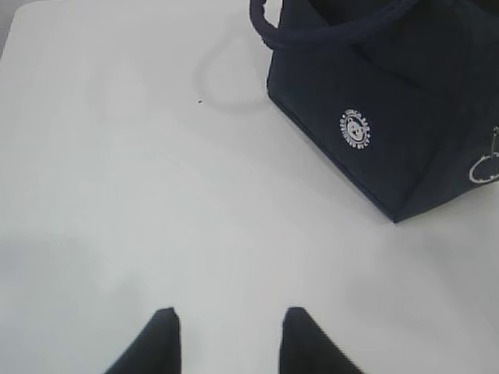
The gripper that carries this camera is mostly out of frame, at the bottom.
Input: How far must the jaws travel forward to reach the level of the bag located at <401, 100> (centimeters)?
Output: about 26.0 centimeters
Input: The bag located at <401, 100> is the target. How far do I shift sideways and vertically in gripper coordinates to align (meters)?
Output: right 0.124 meters / up 0.024 meters
